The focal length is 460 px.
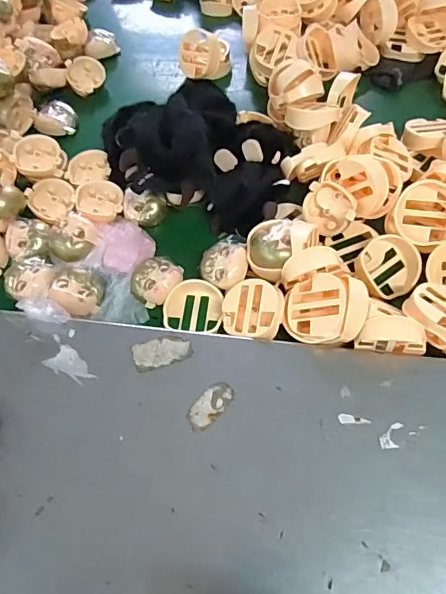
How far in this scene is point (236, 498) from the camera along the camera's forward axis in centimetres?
33.0

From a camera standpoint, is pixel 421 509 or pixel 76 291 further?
pixel 76 291

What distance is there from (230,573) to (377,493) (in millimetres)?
115

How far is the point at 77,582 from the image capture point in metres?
0.31

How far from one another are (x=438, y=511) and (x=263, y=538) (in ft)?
0.40

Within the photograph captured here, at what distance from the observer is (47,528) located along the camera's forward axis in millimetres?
324

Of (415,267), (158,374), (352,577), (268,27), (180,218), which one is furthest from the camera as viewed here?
(268,27)

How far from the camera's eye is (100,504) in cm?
33.1

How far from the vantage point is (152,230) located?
49.3cm

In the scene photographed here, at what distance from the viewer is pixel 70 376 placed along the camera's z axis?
378 millimetres

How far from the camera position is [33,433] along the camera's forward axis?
1.178ft

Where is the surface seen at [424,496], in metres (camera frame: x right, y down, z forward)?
(0.142, 0.140, 0.326)

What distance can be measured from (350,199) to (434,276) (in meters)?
0.10

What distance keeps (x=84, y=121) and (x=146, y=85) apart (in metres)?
0.10

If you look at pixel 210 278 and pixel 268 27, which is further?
pixel 268 27

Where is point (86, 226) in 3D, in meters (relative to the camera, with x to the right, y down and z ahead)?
(-0.133, -0.069, 0.454)

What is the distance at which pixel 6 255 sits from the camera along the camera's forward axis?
0.46 m

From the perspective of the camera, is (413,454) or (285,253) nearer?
(413,454)

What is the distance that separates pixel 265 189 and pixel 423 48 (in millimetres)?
304

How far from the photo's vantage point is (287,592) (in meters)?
0.30

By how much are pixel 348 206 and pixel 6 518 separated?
370 mm

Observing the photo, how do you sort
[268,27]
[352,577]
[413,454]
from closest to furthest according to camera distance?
[352,577] < [413,454] < [268,27]

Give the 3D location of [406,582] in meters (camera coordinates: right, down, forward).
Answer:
(0.119, 0.186, 0.302)
